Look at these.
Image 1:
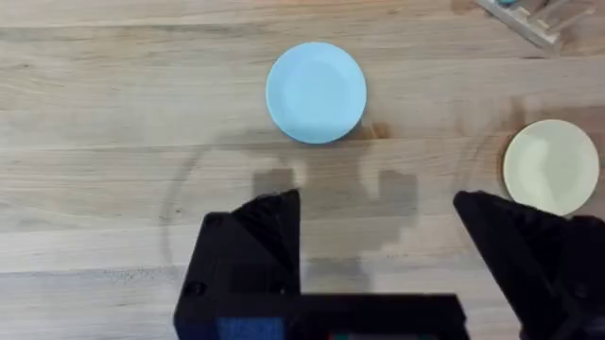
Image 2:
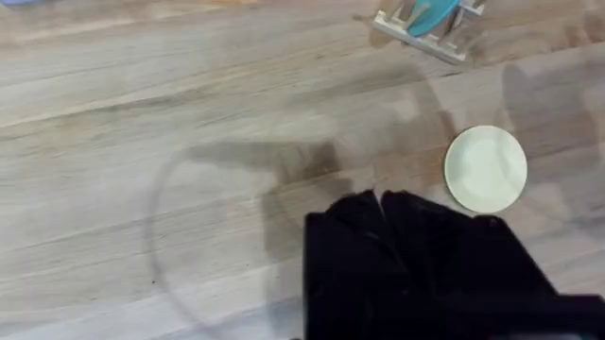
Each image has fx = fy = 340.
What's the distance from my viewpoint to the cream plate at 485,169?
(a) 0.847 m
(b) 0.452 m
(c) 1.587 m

(b) 0.452 m

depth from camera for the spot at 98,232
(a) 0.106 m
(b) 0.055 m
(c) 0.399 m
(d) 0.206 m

(c) 0.399 m

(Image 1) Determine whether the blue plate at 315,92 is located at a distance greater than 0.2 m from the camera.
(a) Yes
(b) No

(a) Yes

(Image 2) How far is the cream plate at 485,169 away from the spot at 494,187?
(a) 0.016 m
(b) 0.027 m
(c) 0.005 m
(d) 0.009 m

(b) 0.027 m

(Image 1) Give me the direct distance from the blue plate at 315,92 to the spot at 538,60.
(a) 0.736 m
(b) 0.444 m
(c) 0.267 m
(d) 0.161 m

(c) 0.267 m

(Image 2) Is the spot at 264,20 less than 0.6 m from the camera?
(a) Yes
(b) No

(a) Yes

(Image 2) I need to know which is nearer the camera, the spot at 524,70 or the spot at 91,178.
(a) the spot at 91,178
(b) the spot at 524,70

(a) the spot at 91,178

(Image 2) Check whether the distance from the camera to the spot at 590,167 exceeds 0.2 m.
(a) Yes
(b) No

(a) Yes

